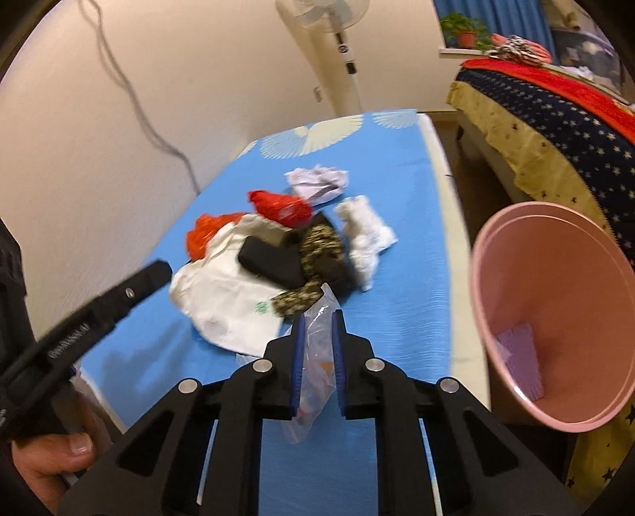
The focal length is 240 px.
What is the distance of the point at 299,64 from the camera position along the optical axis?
0.908 m

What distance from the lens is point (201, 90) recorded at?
17.25 inches

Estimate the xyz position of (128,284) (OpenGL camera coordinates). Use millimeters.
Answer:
(-114, -14, -116)

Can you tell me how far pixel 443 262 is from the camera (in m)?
0.174

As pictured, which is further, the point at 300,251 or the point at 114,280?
the point at 114,280

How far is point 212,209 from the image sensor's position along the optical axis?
402 mm

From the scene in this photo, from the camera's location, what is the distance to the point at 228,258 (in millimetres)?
212

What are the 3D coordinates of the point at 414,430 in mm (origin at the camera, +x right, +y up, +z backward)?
(25, -43, -47)

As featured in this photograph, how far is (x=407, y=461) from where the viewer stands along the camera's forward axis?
39 millimetres

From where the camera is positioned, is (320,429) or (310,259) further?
(310,259)

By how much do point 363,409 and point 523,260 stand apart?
0.309m

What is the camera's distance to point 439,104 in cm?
115.2

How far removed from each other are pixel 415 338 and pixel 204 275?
16.6 centimetres

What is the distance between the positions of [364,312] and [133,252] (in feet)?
1.298

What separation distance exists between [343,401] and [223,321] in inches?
5.25

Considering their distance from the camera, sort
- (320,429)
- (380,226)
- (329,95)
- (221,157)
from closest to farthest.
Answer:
(320,429), (380,226), (221,157), (329,95)

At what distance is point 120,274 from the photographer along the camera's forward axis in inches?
12.39
